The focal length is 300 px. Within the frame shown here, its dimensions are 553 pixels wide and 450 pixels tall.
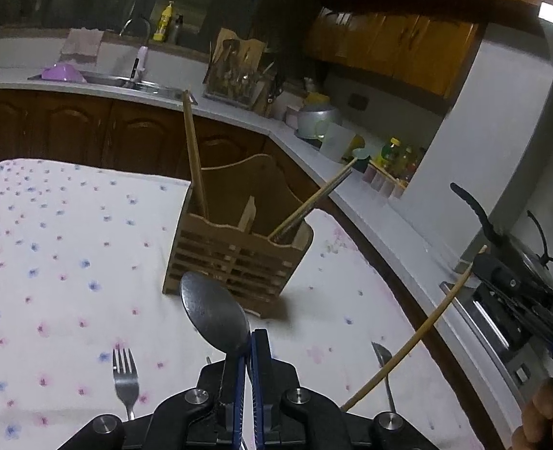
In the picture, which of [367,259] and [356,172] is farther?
[356,172]

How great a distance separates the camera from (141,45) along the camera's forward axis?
4.342ft

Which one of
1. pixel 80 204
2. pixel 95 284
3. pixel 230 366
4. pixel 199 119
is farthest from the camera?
pixel 199 119

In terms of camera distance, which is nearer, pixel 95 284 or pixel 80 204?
pixel 95 284

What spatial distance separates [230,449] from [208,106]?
1419 millimetres

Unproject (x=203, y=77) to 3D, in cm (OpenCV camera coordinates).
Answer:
(-39.8, -87.5, 156.5)

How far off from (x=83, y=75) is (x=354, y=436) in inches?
70.43

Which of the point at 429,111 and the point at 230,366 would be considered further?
the point at 429,111

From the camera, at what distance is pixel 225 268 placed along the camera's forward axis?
1.097 feet

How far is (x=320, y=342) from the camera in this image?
1.260ft

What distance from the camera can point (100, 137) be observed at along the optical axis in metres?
1.072

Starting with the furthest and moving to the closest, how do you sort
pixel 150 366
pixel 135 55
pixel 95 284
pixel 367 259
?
pixel 135 55, pixel 367 259, pixel 95 284, pixel 150 366

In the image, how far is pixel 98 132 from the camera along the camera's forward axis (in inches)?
41.60

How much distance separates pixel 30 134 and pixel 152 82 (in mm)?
768

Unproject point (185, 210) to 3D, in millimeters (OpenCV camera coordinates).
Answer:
(-91, -16, 292)

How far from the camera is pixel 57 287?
0.867 ft

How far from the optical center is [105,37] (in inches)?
48.09

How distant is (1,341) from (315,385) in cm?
35.2

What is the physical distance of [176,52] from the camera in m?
1.427

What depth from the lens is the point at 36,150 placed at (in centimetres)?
96.3

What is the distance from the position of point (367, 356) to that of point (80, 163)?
4.258 ft

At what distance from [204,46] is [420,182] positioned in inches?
57.39

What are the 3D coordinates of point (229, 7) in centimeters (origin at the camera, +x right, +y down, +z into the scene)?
(-24.1, -139.2, 150.2)
